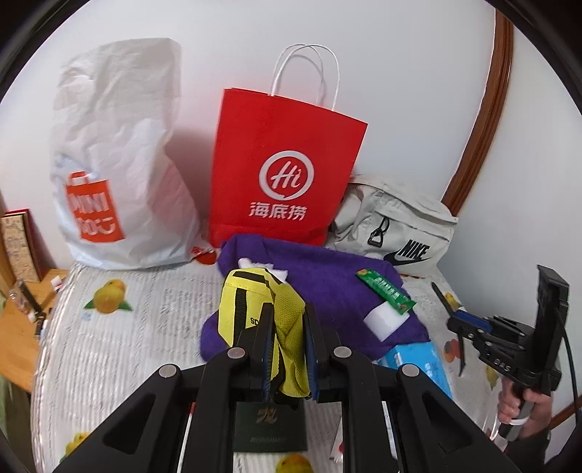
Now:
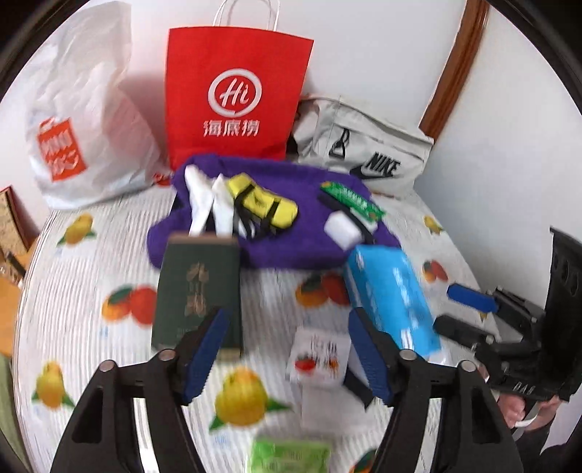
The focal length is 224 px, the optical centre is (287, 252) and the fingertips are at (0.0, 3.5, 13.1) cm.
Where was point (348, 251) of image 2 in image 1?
[385, 344]
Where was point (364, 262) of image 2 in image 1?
[402, 360]
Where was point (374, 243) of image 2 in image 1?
[408, 337]
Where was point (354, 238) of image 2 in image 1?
[389, 330]
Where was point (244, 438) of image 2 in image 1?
out of view
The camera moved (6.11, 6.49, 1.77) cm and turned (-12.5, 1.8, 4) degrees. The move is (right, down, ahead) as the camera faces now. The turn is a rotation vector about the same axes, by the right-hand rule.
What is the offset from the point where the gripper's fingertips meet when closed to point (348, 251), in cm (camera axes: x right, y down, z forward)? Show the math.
Same point in image 1: (385, 344)
Lens distortion: too large to triangulate
Depth by eye: about 29.2 cm
Right of the camera: about 8.1 cm
Down from the camera: about -0.2 cm
Offset = (right, down, depth) - fingertips = (8.1, -0.2, 29.2) - (0.0, 3.5, 13.1) = (8.1, -3.7, 16.1) cm
Between the fingers? no
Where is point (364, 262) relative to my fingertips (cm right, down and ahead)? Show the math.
Same point in image 1: (402, 360)
Lens distortion: too large to triangulate
Depth by eye: about 26.0 cm
Right of the camera: about 9.3 cm
Down from the camera: about 1.2 cm
Offset = (right, down, depth) - fingertips = (9.3, 1.2, 26.0) - (0.0, 3.5, 13.1) = (9.3, -2.3, 12.9) cm
Between the fingers? no
